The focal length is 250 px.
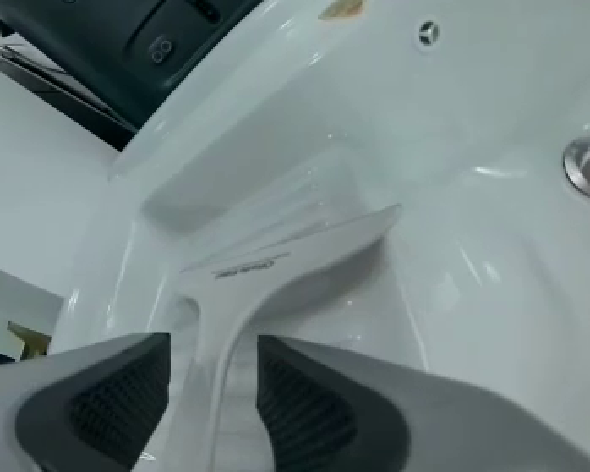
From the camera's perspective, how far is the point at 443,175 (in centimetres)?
15.8

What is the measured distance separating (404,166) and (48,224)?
1.039 ft

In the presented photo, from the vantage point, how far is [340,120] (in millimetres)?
170

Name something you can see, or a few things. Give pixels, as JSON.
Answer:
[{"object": "squeegee", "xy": [237, 298]}]

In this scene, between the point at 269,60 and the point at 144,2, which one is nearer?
the point at 269,60

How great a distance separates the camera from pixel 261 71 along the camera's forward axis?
0.588 feet

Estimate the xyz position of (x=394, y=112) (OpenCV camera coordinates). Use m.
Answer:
(0.070, -0.078, 0.162)

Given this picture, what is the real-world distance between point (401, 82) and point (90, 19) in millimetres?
504

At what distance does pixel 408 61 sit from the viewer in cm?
14.7

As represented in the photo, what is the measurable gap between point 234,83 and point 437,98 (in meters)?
0.155

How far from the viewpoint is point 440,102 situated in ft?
0.507

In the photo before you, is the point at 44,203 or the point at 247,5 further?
the point at 247,5

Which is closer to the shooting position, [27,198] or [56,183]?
[27,198]

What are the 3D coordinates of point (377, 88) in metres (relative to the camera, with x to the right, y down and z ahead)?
(0.059, -0.093, 0.156)

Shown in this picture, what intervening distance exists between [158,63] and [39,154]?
0.300 meters

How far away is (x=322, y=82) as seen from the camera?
158 mm

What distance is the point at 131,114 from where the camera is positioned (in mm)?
422

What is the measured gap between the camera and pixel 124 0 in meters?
0.261
